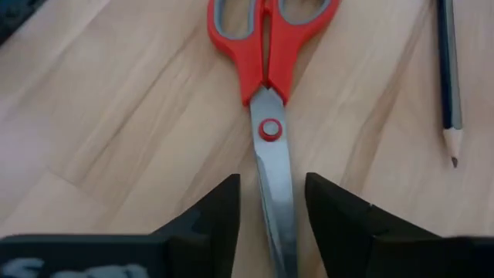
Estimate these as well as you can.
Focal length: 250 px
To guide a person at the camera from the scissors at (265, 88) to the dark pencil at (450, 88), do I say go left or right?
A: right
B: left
A: right
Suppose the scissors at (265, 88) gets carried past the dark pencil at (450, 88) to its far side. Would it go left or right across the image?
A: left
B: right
B: right
